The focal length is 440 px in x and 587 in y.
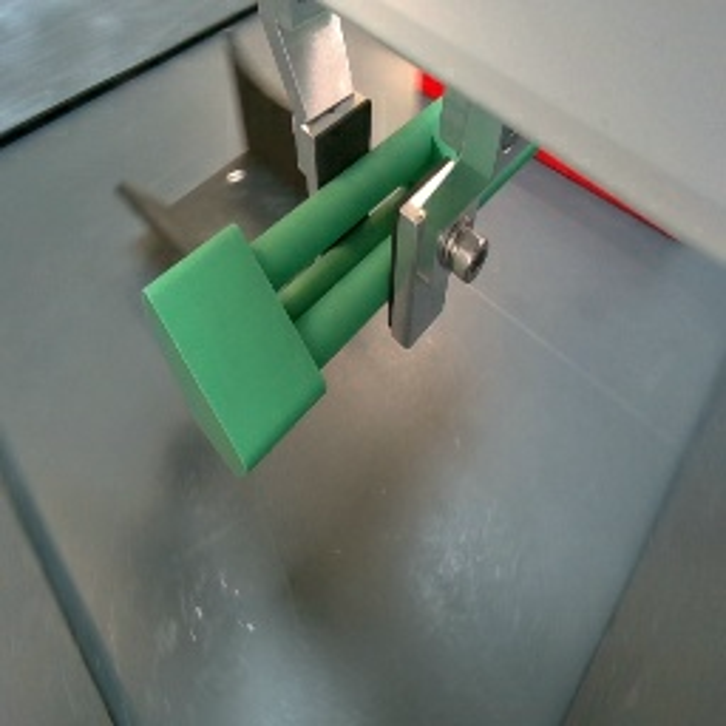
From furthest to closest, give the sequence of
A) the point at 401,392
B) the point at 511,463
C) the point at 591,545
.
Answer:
the point at 401,392 > the point at 511,463 > the point at 591,545

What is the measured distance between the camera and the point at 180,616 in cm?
19.6

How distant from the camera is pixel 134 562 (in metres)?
0.207

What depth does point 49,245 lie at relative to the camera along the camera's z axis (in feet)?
1.031

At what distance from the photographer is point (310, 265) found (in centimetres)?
14.2

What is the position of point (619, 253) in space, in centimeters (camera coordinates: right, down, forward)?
(17.8, -5.5, 29.6)

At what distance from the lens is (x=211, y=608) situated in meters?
0.197

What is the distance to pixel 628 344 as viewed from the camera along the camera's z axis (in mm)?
259

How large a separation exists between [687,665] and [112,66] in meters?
0.518

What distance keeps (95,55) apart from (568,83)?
1.556 feet

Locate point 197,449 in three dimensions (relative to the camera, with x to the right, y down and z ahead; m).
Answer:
(-0.084, 0.035, 0.235)

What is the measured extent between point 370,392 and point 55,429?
17.5 cm

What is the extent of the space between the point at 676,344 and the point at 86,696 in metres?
0.324

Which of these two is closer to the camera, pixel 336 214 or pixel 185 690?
pixel 336 214

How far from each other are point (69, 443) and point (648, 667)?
279mm

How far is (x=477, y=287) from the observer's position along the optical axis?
0.932 feet

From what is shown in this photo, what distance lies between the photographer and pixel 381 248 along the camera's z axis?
144 mm

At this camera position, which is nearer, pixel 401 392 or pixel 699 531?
pixel 699 531

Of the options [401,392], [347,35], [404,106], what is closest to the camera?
[401,392]

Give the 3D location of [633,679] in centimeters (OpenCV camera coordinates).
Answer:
(10.3, 8.8, 16.2)

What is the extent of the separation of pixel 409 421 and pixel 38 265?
0.269 m

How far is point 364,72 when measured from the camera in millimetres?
419

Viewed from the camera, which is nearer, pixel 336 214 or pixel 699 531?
pixel 336 214
